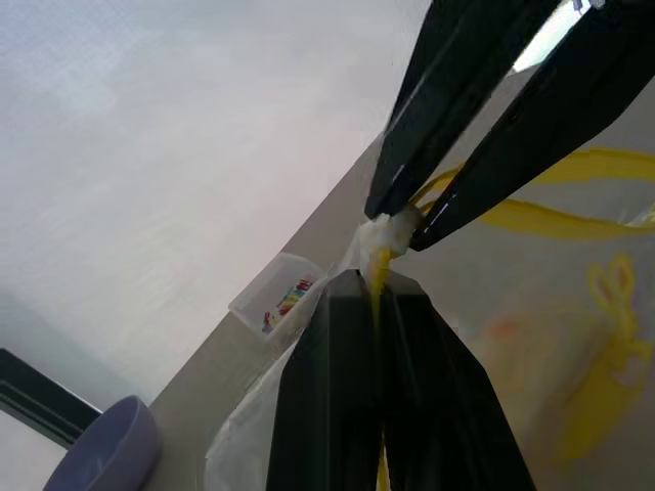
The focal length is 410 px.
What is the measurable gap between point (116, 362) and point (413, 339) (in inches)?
31.73

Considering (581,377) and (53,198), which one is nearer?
(581,377)

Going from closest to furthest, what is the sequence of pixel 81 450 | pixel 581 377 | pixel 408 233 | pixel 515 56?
pixel 515 56 < pixel 408 233 < pixel 581 377 < pixel 81 450

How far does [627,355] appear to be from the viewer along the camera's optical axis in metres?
0.202

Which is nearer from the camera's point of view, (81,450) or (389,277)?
(389,277)

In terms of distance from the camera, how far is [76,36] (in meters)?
0.630

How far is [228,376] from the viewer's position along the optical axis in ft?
1.594

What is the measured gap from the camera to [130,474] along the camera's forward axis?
43.4 centimetres

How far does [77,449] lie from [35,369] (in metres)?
0.263

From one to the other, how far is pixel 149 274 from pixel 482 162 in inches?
30.53

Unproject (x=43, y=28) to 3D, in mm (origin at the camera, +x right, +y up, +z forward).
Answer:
(-432, 339, 611)

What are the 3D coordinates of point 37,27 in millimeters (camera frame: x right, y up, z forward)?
(-439, 338, 607)

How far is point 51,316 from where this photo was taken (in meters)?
0.688

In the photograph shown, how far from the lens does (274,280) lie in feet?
1.791

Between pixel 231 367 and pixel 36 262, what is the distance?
1.383 feet

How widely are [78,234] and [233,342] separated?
1.203 feet

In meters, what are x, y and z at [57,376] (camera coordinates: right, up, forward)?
(-0.470, -0.223, 0.702)

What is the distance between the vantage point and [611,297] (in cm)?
22.2

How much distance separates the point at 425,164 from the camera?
72 mm

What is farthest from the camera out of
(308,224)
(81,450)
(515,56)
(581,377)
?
(308,224)

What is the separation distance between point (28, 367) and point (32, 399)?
53 mm

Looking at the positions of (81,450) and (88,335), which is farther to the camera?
(88,335)

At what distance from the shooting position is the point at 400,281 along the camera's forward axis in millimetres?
78
